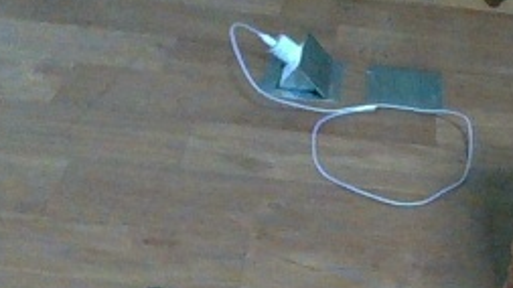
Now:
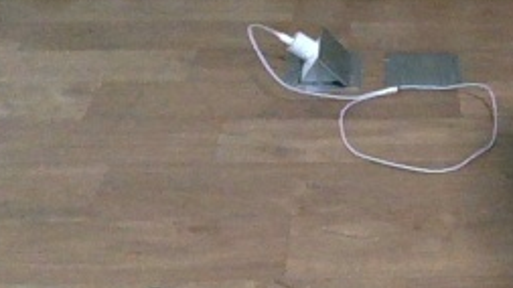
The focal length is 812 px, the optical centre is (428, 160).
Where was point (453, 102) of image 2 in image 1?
[430, 128]
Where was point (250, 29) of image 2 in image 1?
[232, 28]
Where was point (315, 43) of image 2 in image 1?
[298, 47]
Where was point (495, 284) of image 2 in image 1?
out of view
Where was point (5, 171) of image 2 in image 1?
out of view
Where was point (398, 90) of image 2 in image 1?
[376, 108]
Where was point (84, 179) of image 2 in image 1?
[43, 171]
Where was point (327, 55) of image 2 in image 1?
[308, 62]
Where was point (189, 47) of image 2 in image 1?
[170, 34]
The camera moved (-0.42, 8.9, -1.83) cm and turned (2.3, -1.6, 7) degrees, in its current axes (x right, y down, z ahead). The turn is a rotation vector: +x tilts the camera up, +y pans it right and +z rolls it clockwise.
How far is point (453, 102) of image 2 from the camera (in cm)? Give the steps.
In image 1: (430, 128)
Lens distortion: small
Without the rotation = (430, 128) rotated by (-2.3, 1.6, -7) degrees = (451, 159)
Parallax in y = 159 - 102 = 57 px
Pixels from centre = 159 - 160 = -1 px
Depth = (focal length · move down - pixels from centre · move ahead) / parallax = (812 · 8.9 - (-1) · (-1.83)) / 57 = (7226.8 - 1.83) / 57 = 7224.97 / 57 = 126.8 cm
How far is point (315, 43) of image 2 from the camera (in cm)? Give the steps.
In image 1: (298, 47)
Lens distortion: small
Without the rotation = (298, 47) rotated by (-2.3, 1.6, -7) degrees = (311, 96)
Parallax in y = 96 - 43 = 53 px
Pixels from centre = 96 - 160 = -64 px
Depth = (focal length · move down - pixels from centre · move ahead) / parallax = (812 · 8.9 - (-64) · (-1.83)) / 53 = (7226.8 - 117.12) / 53 = 7109.68 / 53 = 134.1 cm
